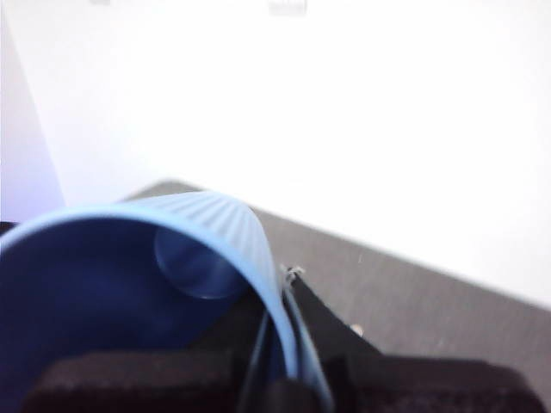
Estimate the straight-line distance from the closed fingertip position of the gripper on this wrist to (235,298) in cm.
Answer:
7.2

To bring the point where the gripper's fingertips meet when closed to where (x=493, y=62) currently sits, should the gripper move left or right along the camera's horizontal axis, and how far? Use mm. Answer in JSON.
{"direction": "right", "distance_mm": 333}

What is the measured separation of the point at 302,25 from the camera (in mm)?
735

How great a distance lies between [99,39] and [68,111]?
32.7 cm

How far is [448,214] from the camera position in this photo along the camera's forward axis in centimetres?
77.4

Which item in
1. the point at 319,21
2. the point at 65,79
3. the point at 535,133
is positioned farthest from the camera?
the point at 65,79

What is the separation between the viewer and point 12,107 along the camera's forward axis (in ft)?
3.778

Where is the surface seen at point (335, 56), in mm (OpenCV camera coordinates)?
(99, -281, 733)

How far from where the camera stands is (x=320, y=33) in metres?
0.726

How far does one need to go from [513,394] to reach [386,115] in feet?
2.407

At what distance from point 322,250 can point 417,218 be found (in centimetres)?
21.5

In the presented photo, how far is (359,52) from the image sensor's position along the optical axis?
709 millimetres

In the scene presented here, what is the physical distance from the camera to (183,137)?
1.025 m

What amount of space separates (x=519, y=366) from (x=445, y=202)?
0.305 m

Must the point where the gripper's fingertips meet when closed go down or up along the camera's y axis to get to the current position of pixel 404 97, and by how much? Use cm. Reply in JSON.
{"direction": "up", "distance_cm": 22.2}

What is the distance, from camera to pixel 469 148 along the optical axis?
27.35 inches

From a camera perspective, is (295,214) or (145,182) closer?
(295,214)

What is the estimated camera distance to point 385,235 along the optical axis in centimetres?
87.2

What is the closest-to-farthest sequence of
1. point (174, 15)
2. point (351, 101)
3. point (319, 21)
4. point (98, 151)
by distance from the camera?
point (319, 21)
point (351, 101)
point (174, 15)
point (98, 151)

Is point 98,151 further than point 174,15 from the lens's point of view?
Yes

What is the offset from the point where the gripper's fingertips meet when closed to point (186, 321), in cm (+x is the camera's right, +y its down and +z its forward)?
(-4.6, 3.0, 5.3)

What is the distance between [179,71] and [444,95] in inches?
23.36

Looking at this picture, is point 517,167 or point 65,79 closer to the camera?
point 517,167

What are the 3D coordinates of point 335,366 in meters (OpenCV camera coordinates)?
(0.009, 0.028, 0.066)

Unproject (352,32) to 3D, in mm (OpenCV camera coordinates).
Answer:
(125, -310, 697)

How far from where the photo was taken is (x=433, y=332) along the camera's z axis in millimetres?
683

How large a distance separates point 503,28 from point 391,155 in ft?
0.909
